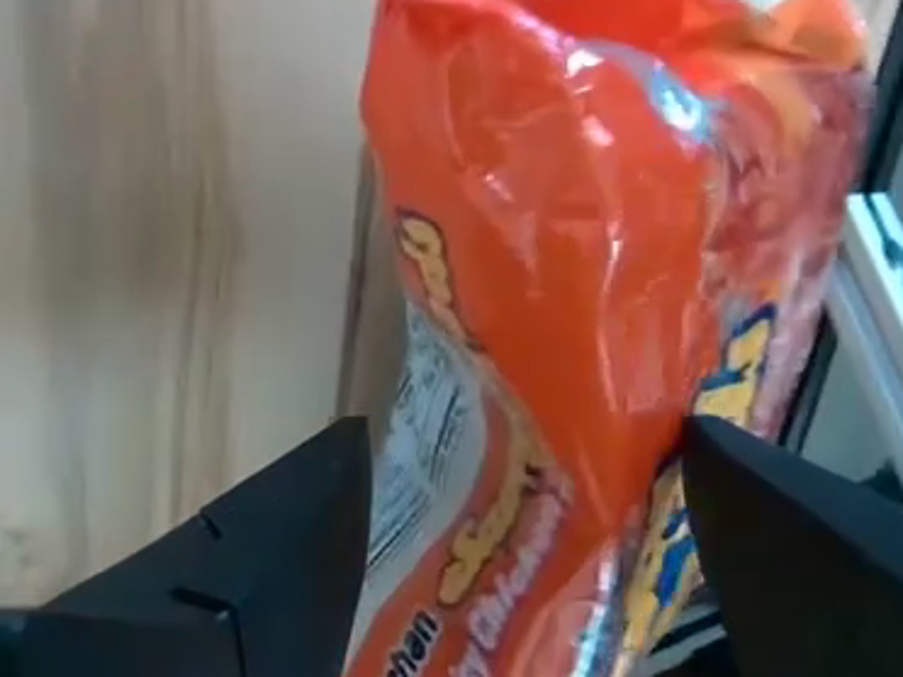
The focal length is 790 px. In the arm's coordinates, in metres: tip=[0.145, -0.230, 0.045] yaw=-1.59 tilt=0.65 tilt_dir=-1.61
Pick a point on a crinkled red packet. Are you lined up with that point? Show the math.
Crinkled red packet: pixel (585, 286)
Spot straight below the gripper: (528, 454)
Error right in the image ≈ -0.009 m (measured parallel to the ground, though from here the point appears right of the landing spot)
Error up in the image ≈ 0.031 m
Image right, in the arm's axes = (cos(yaw), sin(yaw)) = (cos(-1.59), sin(-1.59)) = (-0.019, -1.000)
Image up, in the arm's axes = (-sin(yaw), cos(yaw)) = (1.000, -0.019)
Move = error right × image right + error up × image up = -0.009 × (-0.019, -1.000) + 0.031 × (1.000, -0.019) = (0.031, 0.008) m
Goal = tip + move = (0.145, -0.230) + (0.031, 0.008) = (0.176, -0.222) m
Distance to move = √(0.031² + 0.008²) = 0.032 m
Lined up (within 0.02 m)? 0.032 ≥ 0.02, so no
